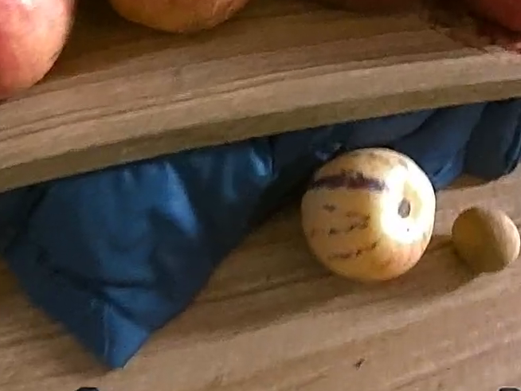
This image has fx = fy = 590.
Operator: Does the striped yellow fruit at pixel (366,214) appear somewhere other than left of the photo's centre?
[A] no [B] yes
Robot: B
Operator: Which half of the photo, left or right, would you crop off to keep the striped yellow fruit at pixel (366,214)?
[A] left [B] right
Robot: A
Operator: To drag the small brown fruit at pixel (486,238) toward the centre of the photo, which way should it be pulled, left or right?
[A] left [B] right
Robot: A
